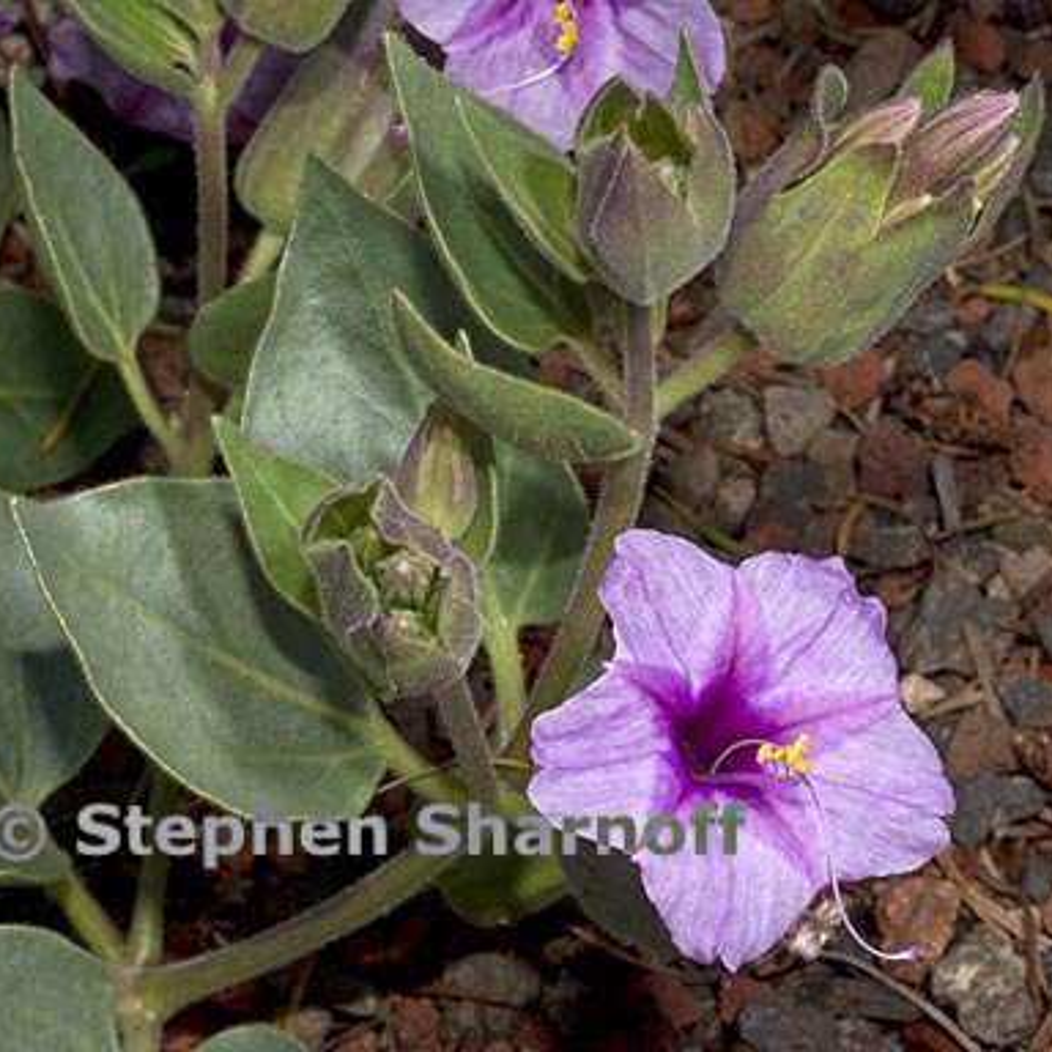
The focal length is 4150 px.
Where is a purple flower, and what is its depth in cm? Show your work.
Location: (743, 738)
Endpoints: (617, 541), (853, 935)
Apparent span = √((853 − 617)² + (935 − 541)²) = 459 px
True span ≈ 4.6 cm
Distance from the camera = focal length × true span ÷ apparent span = 4150 × 4.6 ÷ 459 = 41.6 cm
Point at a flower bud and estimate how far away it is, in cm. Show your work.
Location: (878, 220)
Endpoints: (746, 327), (1036, 86)
Apparent span = √((1036 − 746)² + (327 − 86)²) = 377 px
True span ≈ 3.7 cm
Distance from the camera = focal length × true span ÷ apparent span = 4150 × 3.7 ÷ 377 = 40.7 cm
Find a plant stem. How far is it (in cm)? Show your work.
Location: (606, 527)
Endpoints: (524, 746), (650, 313)
Apparent span = √((650 − 524)² + (746 − 313)²) = 451 px
True span ≈ 4.7 cm
Distance from the camera = focal length × true span ÷ apparent span = 4150 × 4.7 ÷ 451 = 43.2 cm
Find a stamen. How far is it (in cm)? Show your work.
Location: (801, 773)
Endpoints: (757, 738), (888, 960)
Apparent span = √((888 − 757)² + (960 − 738)²) = 258 px
True span ≈ 2.6 cm
Distance from the camera = focal length × true span ÷ apparent span = 4150 × 2.6 ÷ 258 = 41.8 cm
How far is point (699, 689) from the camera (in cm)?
41.7
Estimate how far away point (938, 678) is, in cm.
52.0
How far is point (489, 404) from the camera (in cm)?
40.2
